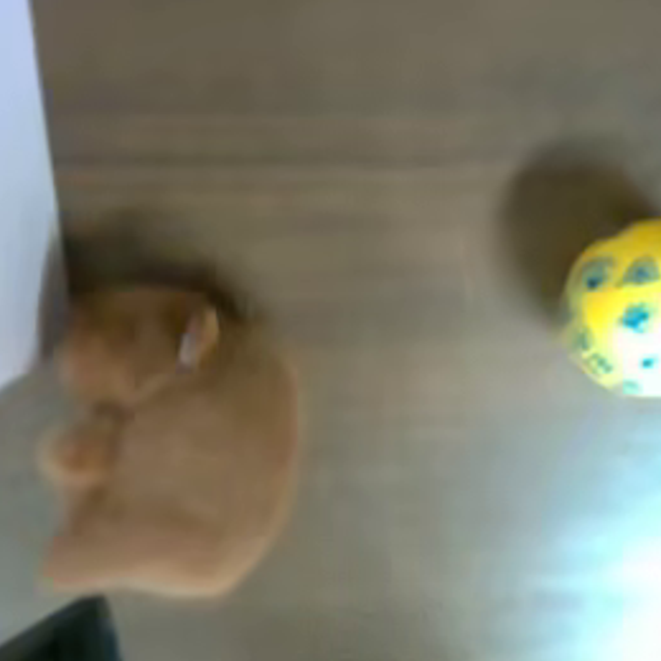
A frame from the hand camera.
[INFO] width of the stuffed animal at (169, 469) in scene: 81 mm
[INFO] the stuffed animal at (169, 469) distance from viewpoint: 271 mm
